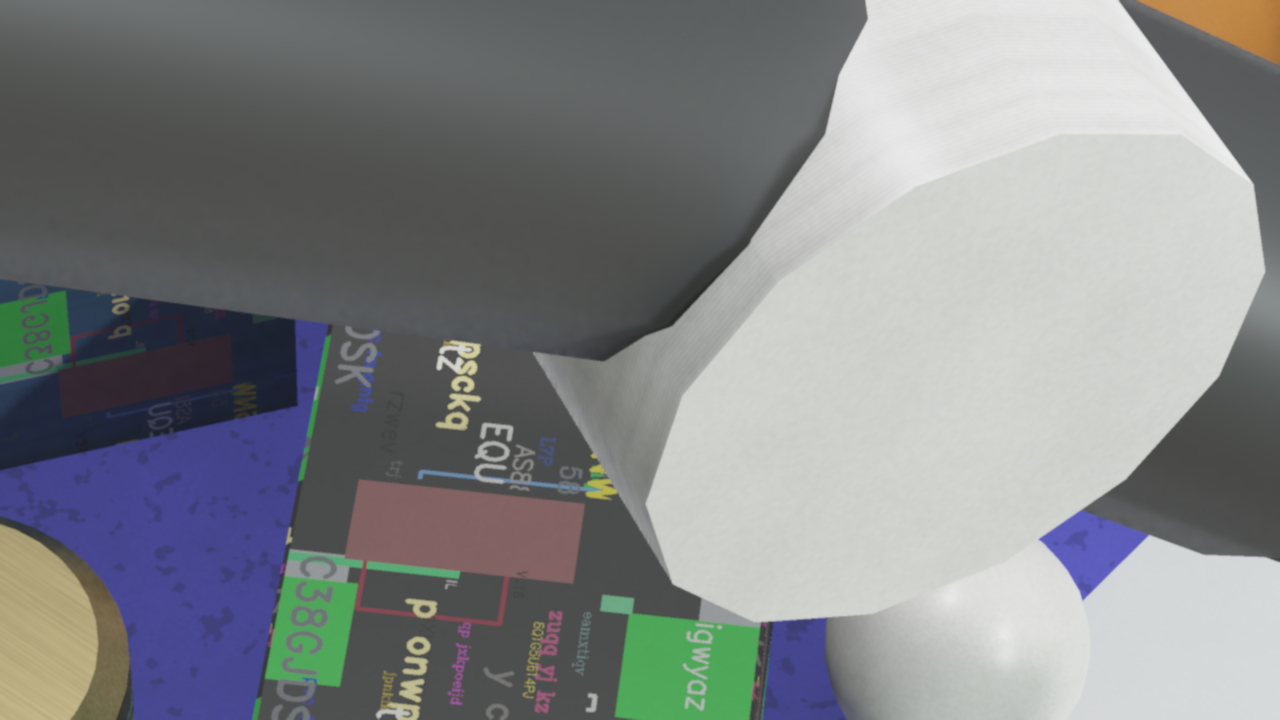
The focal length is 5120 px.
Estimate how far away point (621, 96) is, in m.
0.421
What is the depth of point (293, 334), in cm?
86.4
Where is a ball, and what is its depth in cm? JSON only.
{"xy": [968, 648], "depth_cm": 80.5}
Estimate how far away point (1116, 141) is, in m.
0.450
